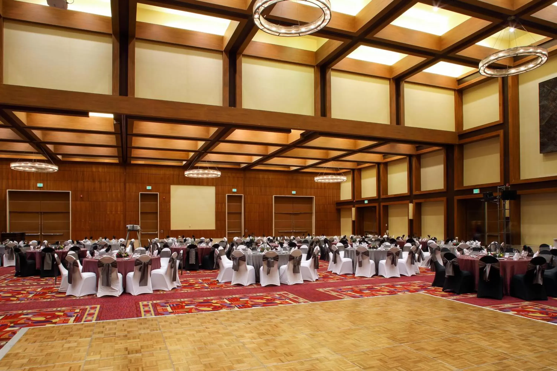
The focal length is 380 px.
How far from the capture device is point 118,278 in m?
8.34

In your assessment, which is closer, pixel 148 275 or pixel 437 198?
pixel 148 275

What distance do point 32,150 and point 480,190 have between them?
1854 cm

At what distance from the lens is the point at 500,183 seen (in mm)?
13711

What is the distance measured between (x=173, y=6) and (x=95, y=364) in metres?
7.85

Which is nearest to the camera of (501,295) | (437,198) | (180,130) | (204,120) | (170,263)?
(501,295)

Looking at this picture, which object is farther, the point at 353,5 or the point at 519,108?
the point at 519,108

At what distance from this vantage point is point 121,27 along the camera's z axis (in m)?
10.2

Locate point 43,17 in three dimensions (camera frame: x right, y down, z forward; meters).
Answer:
(-6.13, -4.38, 10.01)

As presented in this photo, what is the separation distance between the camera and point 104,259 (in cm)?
820

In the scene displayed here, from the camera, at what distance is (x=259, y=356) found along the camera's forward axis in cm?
461

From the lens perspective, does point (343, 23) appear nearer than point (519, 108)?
Yes

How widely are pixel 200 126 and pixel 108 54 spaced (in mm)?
3934

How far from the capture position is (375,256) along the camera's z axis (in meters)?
11.4

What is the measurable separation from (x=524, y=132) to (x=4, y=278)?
1706 centimetres

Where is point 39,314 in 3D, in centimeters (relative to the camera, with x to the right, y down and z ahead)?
(-420, 226, 673)

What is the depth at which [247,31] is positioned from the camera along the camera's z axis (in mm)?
10273

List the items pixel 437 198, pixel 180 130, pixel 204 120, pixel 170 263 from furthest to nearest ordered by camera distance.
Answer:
pixel 437 198 → pixel 180 130 → pixel 204 120 → pixel 170 263

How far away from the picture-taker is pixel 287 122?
40.8 feet

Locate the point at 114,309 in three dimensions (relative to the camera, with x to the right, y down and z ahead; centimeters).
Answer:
(-303, 229, 709)

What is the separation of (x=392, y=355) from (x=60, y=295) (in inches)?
285

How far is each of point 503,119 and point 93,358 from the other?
14496mm

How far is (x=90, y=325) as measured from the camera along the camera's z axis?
5969 mm
